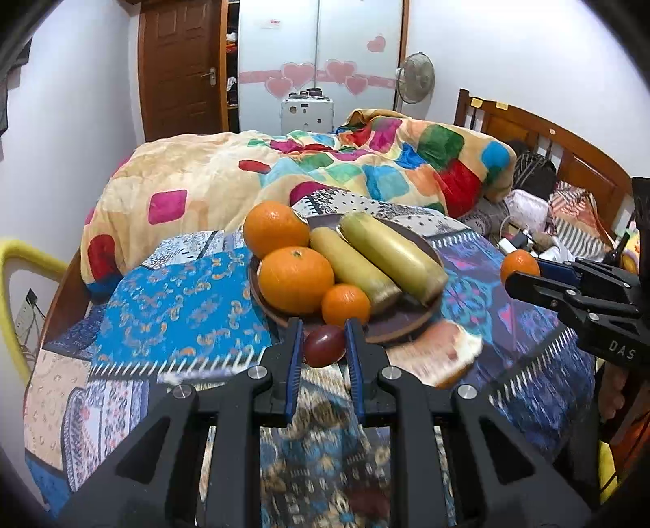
true distance the point at column 130, row 269 to the point at column 253, row 120 (centimetres): 169.5
deeper of the point at column 453, row 394 and the point at column 160, row 324: point at column 160, row 324
more remote of the point at column 392, row 124 and the point at column 253, row 120: point at column 253, row 120
the point at column 160, row 324 → the point at column 453, row 394 length (centimetres): 24.2
depth reading for the point at column 443, row 195 (centimetres): 57.7
